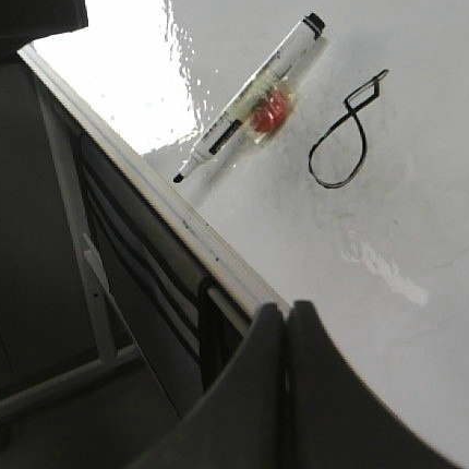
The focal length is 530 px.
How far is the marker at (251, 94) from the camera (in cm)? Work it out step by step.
Physical size: about 14.9 cm
Edges: (175, 182), (319, 18)
Apparent size = sqrt((319 - 175)^2 + (182 - 18)^2) = 218 px
Depth = focal length * physical size / apparent size = 530 * 14.9 / 218 = 36.2 cm
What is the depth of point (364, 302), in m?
0.259
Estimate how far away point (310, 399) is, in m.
0.075
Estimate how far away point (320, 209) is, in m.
0.298
